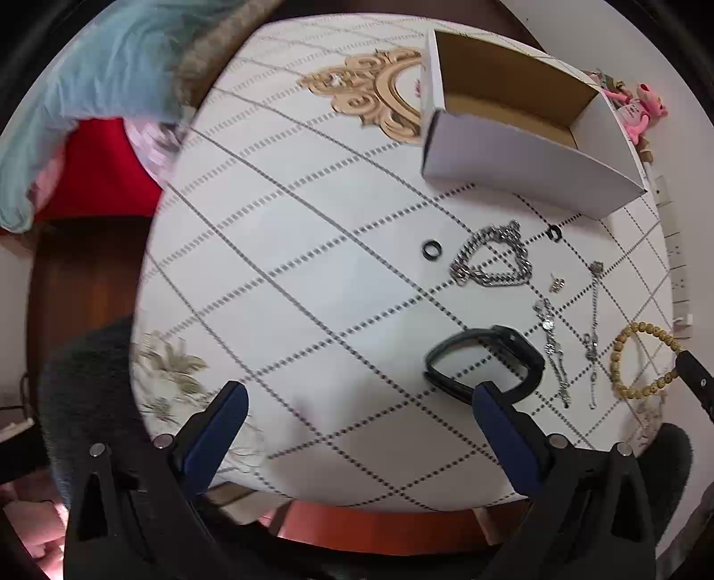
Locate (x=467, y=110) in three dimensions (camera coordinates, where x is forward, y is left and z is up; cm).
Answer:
(19.0, -9.9, 17.5)

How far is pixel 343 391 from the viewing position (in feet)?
0.552

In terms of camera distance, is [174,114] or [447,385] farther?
[174,114]

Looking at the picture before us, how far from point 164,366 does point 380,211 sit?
205 mm

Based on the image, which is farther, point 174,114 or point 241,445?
point 174,114

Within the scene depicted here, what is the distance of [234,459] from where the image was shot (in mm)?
162

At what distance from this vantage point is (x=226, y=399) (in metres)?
0.091

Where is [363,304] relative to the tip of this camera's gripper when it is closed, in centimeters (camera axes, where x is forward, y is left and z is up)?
(4.4, -0.3, 3.4)

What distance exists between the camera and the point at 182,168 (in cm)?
19.7

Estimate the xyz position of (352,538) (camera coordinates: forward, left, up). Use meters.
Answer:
(0.400, 0.013, -0.472)

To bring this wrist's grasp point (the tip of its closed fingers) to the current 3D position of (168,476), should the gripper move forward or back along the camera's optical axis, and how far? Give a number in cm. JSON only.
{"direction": "back", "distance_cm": 8.2}

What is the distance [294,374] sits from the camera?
0.171 meters

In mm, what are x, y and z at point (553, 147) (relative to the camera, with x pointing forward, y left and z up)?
(114, -117, 94)

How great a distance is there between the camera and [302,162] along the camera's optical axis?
0.624 feet

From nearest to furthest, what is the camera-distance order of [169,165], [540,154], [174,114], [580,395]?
1. [540,154]
2. [580,395]
3. [174,114]
4. [169,165]

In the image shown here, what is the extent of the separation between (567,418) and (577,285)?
0.350ft

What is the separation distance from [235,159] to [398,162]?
13.7 centimetres

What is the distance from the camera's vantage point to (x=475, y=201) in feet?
0.592

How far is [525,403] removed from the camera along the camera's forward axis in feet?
0.527

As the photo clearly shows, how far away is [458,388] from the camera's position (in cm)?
15.4

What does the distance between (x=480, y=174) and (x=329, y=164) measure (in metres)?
0.112

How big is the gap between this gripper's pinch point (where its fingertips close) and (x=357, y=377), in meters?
0.040

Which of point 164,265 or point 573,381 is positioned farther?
point 164,265

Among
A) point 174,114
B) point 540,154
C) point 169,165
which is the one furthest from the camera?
point 169,165

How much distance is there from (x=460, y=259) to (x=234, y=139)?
0.218 m

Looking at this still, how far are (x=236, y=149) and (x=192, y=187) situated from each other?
2.03 inches

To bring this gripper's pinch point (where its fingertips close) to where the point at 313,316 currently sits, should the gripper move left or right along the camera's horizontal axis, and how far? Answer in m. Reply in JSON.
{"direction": "left", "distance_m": 0.029}
